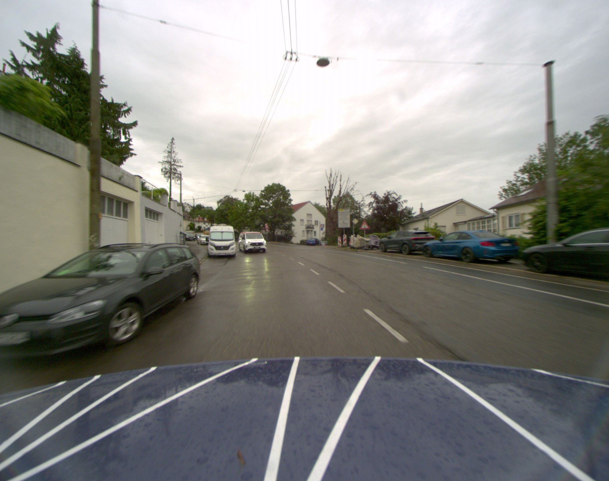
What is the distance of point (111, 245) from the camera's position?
381 inches

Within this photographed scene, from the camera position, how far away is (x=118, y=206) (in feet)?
33.5

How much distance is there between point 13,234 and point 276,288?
663 cm

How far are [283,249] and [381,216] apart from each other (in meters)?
27.0

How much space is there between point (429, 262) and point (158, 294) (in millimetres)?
12485

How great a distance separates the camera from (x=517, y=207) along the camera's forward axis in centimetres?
2393

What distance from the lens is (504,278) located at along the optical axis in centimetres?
829

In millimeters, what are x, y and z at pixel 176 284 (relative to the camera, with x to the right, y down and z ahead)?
(-2871, 975, 5237)

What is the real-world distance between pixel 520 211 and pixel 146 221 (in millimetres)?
31297

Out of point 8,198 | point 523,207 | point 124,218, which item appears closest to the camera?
point 8,198

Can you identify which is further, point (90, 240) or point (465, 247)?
point (465, 247)

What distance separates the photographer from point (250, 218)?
60.3m

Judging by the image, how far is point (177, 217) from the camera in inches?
700

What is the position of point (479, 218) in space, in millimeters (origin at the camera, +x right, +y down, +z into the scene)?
(22433, -2894, 31493)

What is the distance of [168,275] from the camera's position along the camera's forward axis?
5.01m

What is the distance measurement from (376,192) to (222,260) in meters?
36.6

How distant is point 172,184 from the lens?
3516 centimetres

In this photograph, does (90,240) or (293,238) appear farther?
(293,238)

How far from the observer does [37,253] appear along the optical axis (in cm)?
605

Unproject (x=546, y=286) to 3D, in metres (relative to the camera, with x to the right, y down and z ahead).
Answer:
(6.92, 1.31, 7.08)

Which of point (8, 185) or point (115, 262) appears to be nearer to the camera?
point (115, 262)

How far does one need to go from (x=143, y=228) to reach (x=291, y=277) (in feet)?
26.7

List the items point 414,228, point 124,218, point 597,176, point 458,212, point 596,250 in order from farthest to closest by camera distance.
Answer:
point 414,228 → point 458,212 → point 124,218 → point 597,176 → point 596,250
